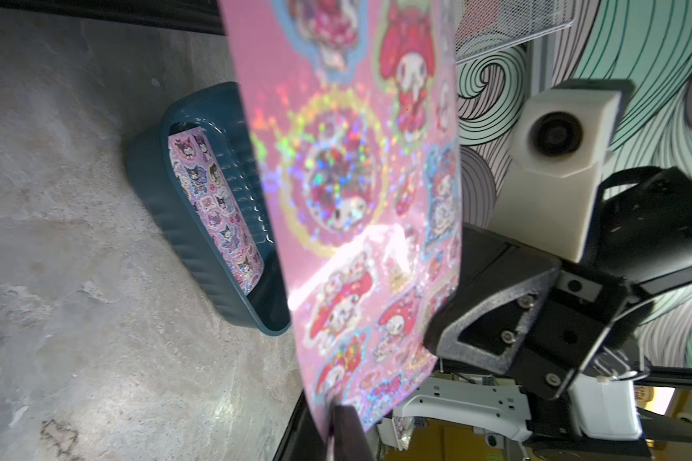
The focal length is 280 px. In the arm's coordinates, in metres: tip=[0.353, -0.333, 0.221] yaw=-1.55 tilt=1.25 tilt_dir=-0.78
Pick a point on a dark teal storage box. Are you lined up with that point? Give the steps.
Dark teal storage box: at (177, 213)
Spot straight below the gripper: (330, 415)
Offset right in the picture ≈ 0.051 m, ignoring height (the point only appears left of the landing spot because of the viewpoint)
Offset up in the picture ≈ 0.118 m
Picture right, in the arm's axes = (cos(yaw), sin(yaw)) = (cos(-1.55), sin(-1.55)) = (0.021, -1.000)
Picture up, in the arm's axes = (-sin(yaw), cos(yaw)) = (1.000, 0.021)
Move = offset right × picture right + offset up × picture up = 0.051 × (0.021, -1.000) + 0.118 × (1.000, 0.021) = (0.119, -0.049) m
New position = tip + move = (0.353, -0.333) + (0.119, -0.049) = (0.472, -0.382) m
Length of the move = √(0.119² + (-0.049)²) = 0.129 m
Lined up (within 0.02 m)? 0.129 ≥ 0.02, so no
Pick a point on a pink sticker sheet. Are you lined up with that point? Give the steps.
Pink sticker sheet: at (193, 161)
Spot straight below the gripper: (330, 415)
Offset right in the picture ≈ 0.080 m, ignoring height (the point only appears left of the landing spot because of the viewpoint)
Offset up in the picture ≈ 0.187 m
Picture right, in the arm's axes = (cos(yaw), sin(yaw)) = (cos(-1.55), sin(-1.55)) = (0.021, -1.000)
Picture up, in the arm's axes = (-sin(yaw), cos(yaw)) = (1.000, 0.021)
Move = offset right × picture right + offset up × picture up = 0.080 × (0.021, -1.000) + 0.187 × (1.000, 0.021) = (0.189, -0.076) m
New position = tip + move = (0.353, -0.333) + (0.189, -0.076) = (0.542, -0.409) m
Length of the move = √(0.189² + (-0.076)²) = 0.204 m
Lined up (within 0.02 m)? 0.204 ≥ 0.02, so no
